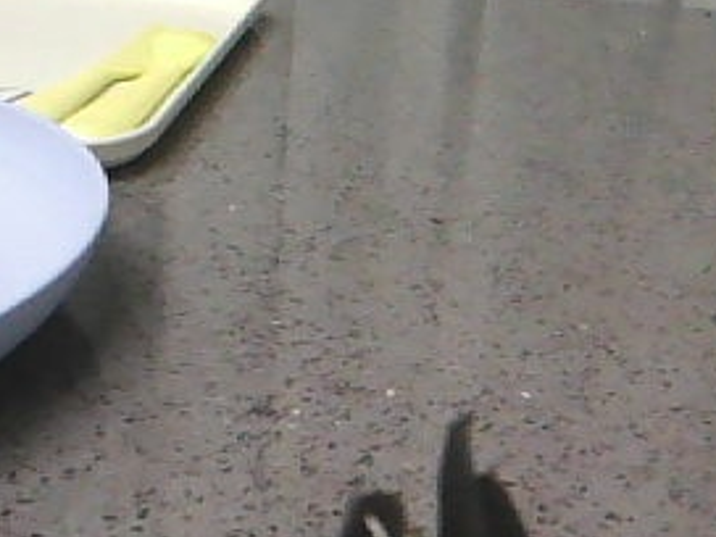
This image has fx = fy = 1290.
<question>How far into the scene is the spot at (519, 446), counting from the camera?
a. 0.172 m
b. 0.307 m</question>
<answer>b.</answer>
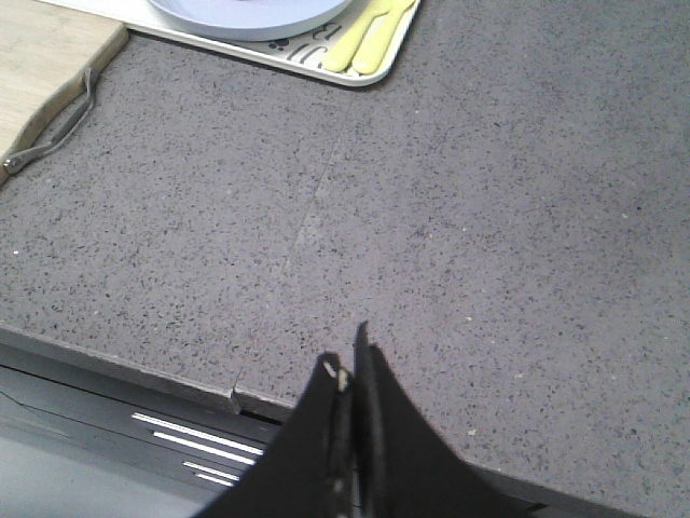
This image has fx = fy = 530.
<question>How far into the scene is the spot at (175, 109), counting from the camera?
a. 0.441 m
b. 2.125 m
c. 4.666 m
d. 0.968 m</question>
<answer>a.</answer>
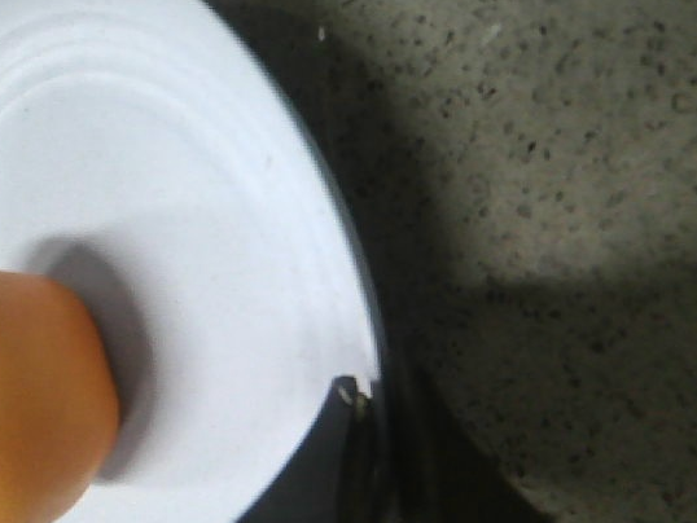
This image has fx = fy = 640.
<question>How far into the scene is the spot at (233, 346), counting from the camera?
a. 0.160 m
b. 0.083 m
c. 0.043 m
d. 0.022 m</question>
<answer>a.</answer>
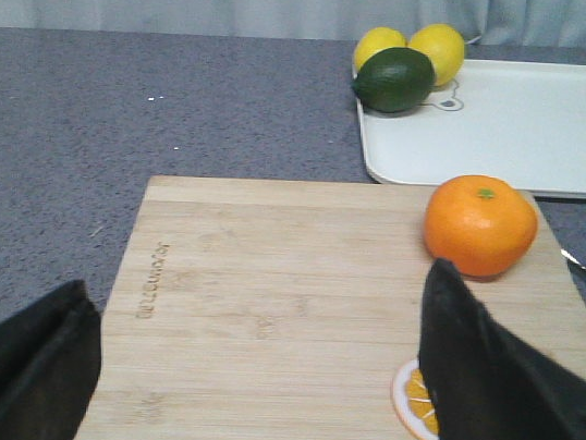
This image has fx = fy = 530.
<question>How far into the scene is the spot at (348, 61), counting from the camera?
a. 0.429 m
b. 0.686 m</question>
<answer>b.</answer>
